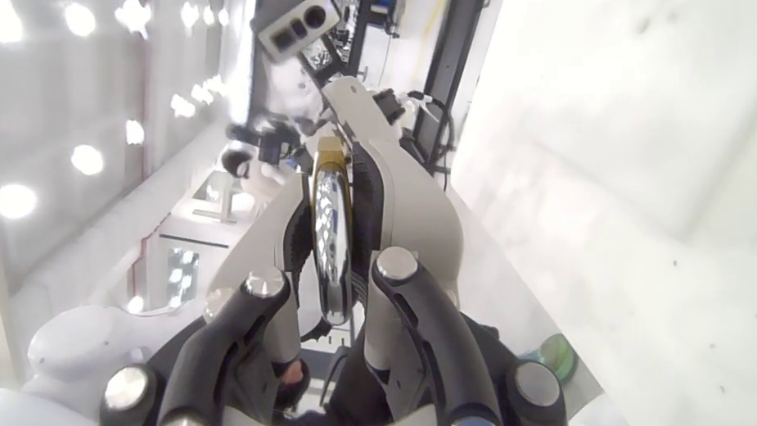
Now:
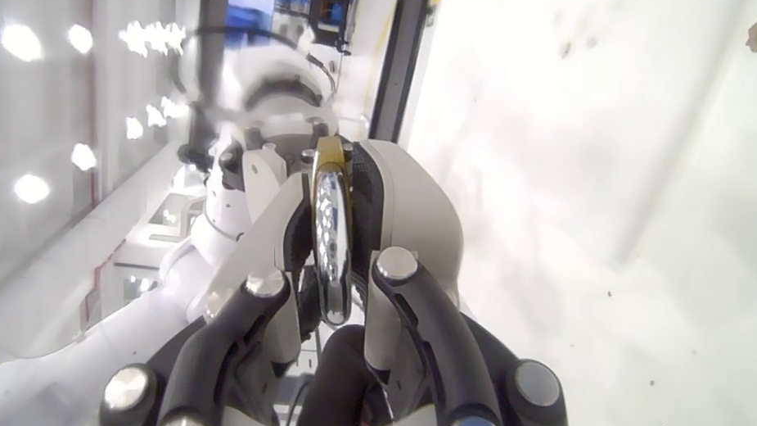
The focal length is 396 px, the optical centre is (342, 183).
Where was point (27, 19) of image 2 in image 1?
out of view
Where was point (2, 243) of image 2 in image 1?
[59, 210]
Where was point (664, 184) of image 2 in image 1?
[738, 157]
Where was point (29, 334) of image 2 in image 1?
[81, 295]
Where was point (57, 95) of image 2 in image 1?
[112, 71]
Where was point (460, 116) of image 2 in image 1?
[522, 94]
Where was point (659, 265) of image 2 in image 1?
[727, 235]
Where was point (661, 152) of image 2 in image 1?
[737, 127]
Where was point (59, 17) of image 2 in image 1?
out of view
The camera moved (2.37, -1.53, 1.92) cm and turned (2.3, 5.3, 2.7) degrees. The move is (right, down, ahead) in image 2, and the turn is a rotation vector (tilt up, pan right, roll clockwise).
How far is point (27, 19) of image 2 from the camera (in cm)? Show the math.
Match in image 1: out of view, so can't triangulate
Depth by eye ≈ 400.5 cm
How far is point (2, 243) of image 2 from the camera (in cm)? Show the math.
Match in image 1: (59, 210)
Lens distortion: too large to triangulate
Depth by eye ≈ 435.0 cm
